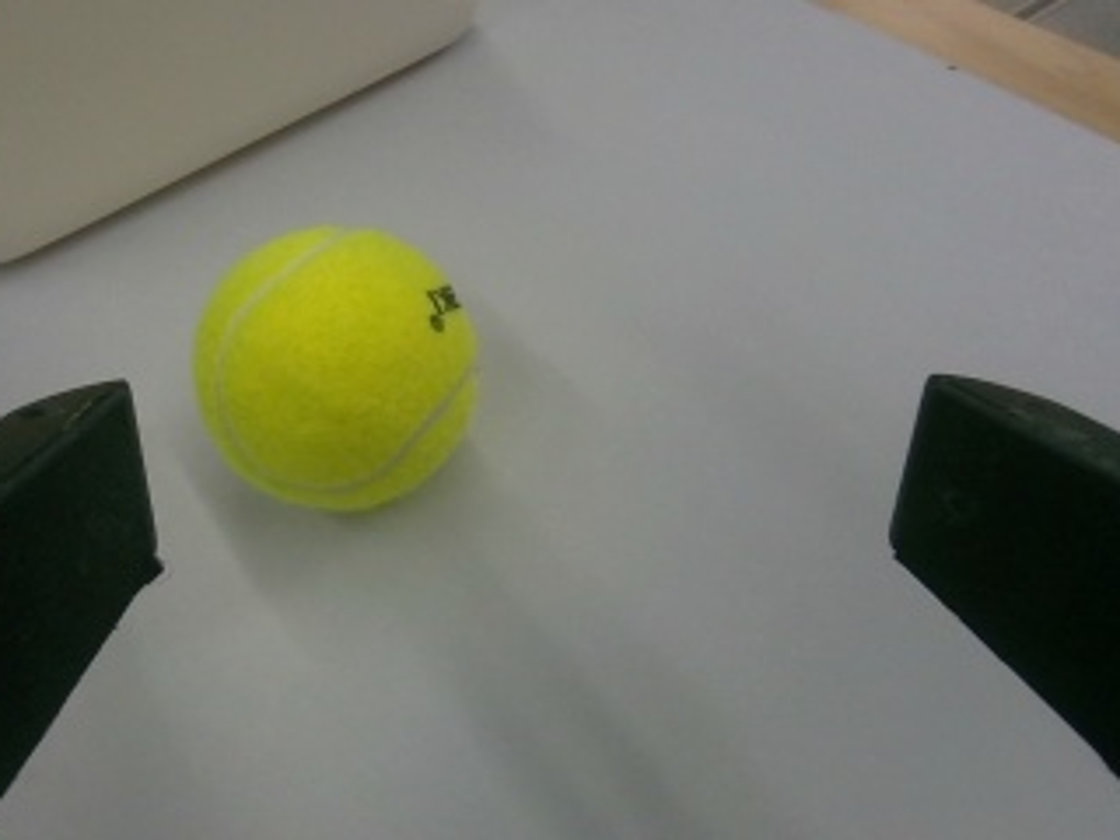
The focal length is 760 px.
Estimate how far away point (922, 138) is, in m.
0.28
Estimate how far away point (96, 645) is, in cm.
7.8
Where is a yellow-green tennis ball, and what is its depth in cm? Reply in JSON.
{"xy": [337, 344], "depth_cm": 15.4}
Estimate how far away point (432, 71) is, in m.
0.32
